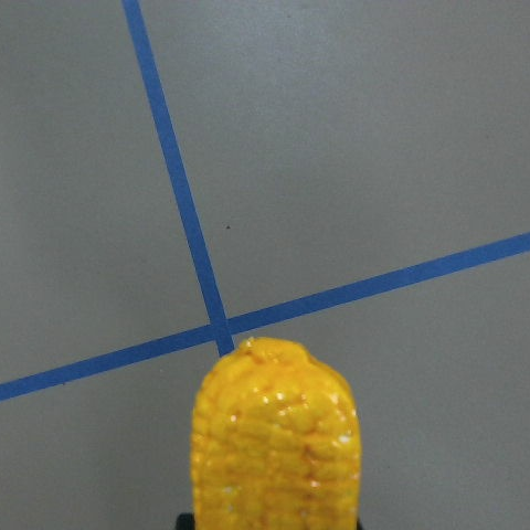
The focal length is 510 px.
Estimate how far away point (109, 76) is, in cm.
31.7
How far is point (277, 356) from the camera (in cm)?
15.0
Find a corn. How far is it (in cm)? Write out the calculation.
Pixel: (277, 452)
Endpoints: (192, 433), (359, 433)
Span in pixels = 359 - 192 = 167 px
Physical span ≈ 4.6 cm
Distance from the camera = focal length × physical span / span in pixels = 510 × 4.6 / 167 = 14.0 cm
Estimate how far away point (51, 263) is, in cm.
31.8
